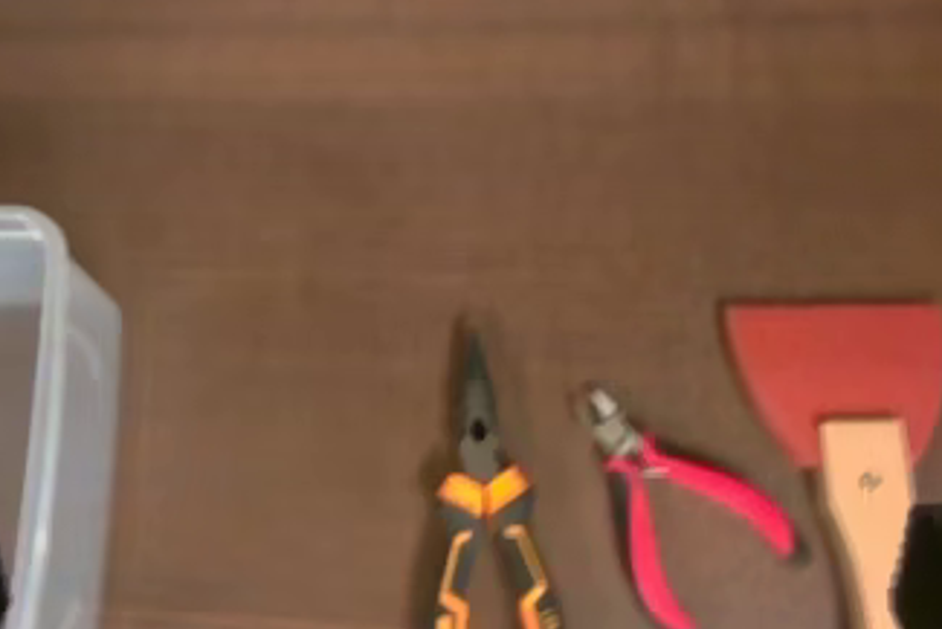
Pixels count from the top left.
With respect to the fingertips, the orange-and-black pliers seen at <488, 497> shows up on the right side of the frame.
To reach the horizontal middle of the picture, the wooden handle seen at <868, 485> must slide left.
